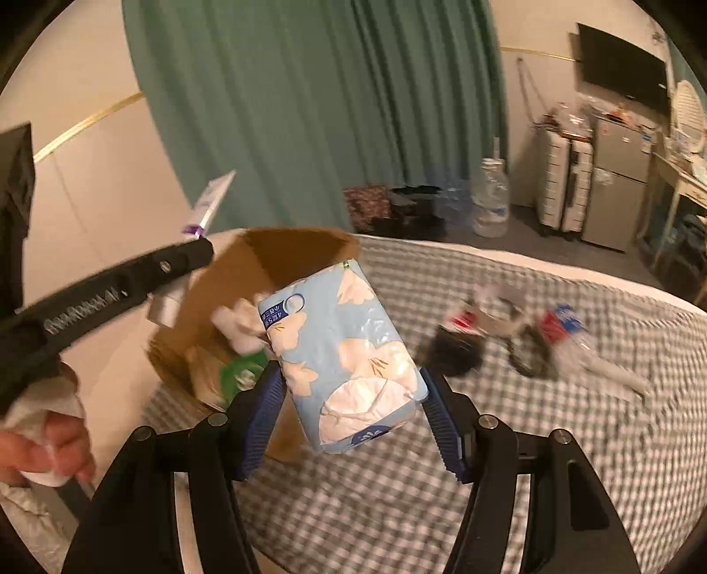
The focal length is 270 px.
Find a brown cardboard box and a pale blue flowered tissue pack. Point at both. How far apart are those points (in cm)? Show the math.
Brown cardboard box: pixel (264, 260), depth: about 45.4 cm
Pale blue flowered tissue pack: pixel (354, 381), depth: about 9.3 cm
Offset in the image plane: about 18.1 cm
Depth offset = 45.4 - 9.3 = 36.1 cm
Total distance = sqrt(offset in the image plane^2 + depth offset^2) = sqrt(18.1^2 + 36.1^2) = 40.4 cm
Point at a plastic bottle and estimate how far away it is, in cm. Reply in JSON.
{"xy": [492, 194], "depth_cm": 122.9}
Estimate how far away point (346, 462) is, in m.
0.274
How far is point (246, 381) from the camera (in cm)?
28.6
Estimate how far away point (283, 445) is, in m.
0.247
